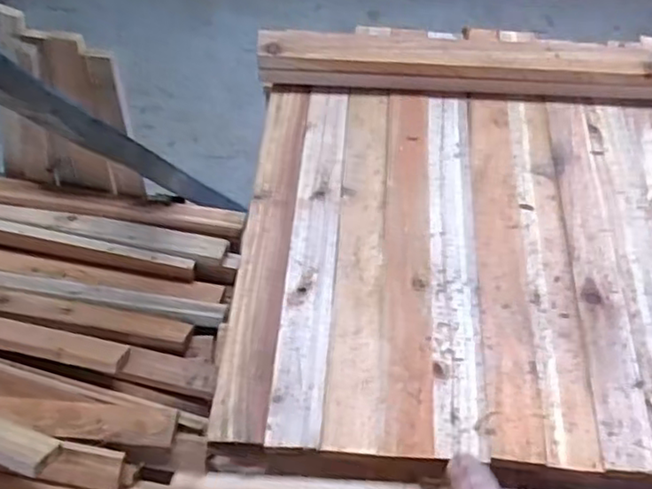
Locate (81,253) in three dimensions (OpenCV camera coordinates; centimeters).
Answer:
(-36.0, 1.4, 96.8)

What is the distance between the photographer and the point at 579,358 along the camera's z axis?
536 millimetres

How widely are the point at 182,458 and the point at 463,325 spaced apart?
1.395ft

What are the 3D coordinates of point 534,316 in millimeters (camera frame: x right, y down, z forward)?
(177, 61, 557)

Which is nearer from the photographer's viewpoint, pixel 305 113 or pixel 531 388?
pixel 531 388

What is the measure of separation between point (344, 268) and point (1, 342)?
504mm

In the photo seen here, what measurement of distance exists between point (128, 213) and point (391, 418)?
0.62m

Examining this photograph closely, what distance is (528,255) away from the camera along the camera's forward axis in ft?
1.95

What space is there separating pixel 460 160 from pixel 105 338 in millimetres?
519

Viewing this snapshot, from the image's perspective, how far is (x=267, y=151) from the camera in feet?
2.14

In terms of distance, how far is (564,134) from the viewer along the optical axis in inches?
26.77

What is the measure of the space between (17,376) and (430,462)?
22.72 inches

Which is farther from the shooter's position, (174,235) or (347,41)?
(174,235)

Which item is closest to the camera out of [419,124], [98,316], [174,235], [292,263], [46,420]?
[292,263]

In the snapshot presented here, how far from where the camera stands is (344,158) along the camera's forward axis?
0.65 m

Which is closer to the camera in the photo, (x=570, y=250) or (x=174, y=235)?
(x=570, y=250)

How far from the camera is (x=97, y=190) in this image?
1.01 m

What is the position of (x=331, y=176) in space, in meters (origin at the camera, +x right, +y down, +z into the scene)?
(0.006, -0.065, 0.636)

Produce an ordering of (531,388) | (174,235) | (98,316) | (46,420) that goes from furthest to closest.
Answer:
(174,235), (98,316), (46,420), (531,388)

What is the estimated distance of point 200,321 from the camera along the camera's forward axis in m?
0.91

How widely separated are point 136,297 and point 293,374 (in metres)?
0.48

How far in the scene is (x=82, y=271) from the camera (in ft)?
3.15

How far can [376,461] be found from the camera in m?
0.49
